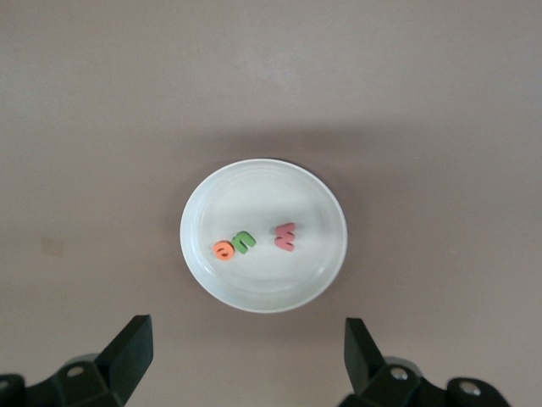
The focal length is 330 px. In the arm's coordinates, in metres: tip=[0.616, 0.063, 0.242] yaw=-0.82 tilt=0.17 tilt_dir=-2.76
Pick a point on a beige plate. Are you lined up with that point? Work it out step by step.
Beige plate: at (254, 191)
Where the gripper would land: (274, 198)
Gap right in the image ≈ -0.025 m
Gap up in the image ≈ 0.010 m
Image right, in the arm's axes = (cos(yaw), sin(yaw)) = (cos(-0.82), sin(-0.82)) = (0.682, -0.731)
Image up, in the arm's axes = (-sin(yaw), cos(yaw)) = (0.731, 0.682)
Move = gap right × image right + gap up × image up = -0.025 × (0.682, -0.731) + 0.010 × (0.731, 0.682) = (-0.010, 0.025) m
New position = tip + move = (0.616, 0.063) + (-0.010, 0.025) = (0.606, 0.088) m
Length of the move = √((-0.010)² + 0.025²) = 0.027 m
Lined up (within 0.02 m)? 0.027 ≥ 0.02, so no
